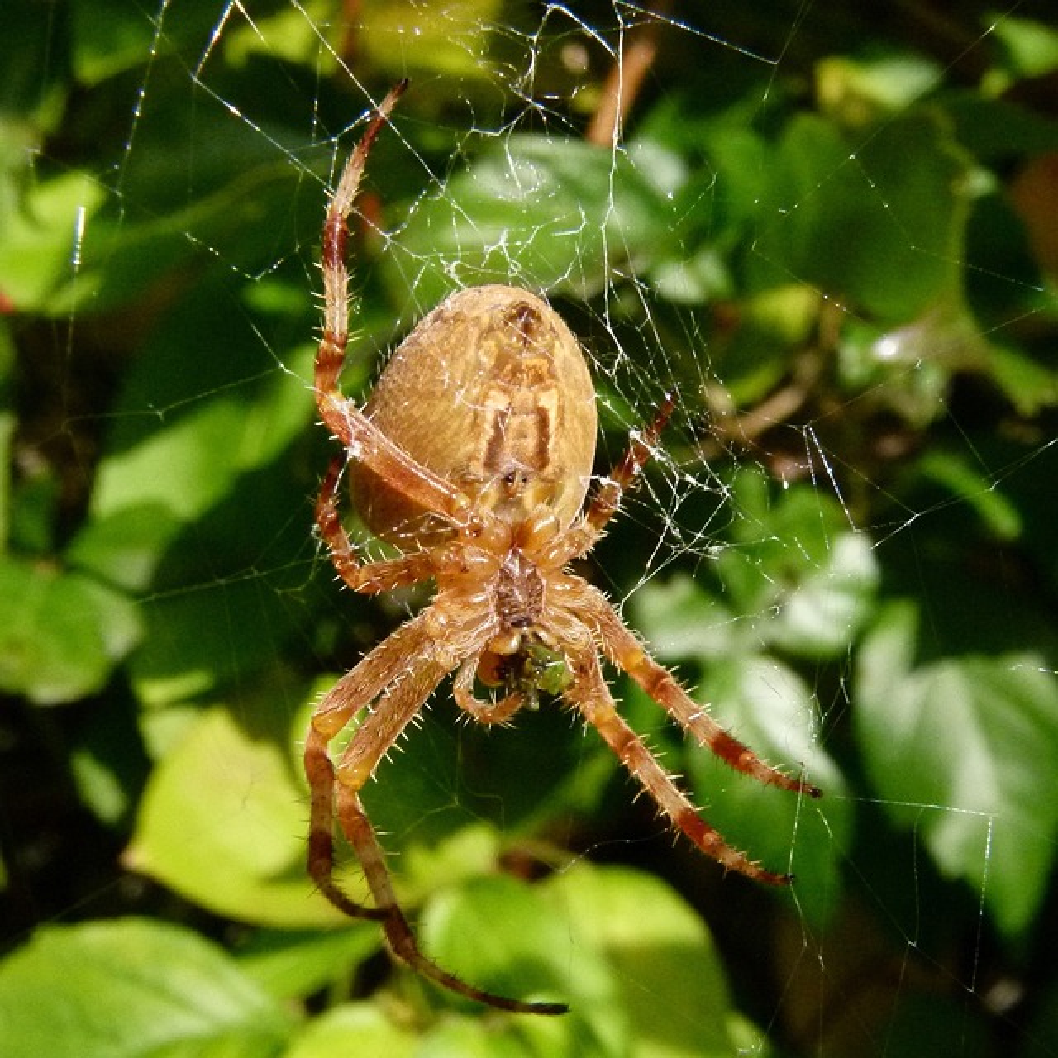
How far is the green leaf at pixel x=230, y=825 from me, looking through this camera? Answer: 8.1 cm
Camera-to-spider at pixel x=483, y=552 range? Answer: 7.8 cm
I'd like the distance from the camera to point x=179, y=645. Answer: 8.4 cm
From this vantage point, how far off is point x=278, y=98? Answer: 8.5 cm
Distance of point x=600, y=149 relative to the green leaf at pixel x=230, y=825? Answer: 3.7 cm
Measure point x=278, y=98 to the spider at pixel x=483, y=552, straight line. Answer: 2.6 cm
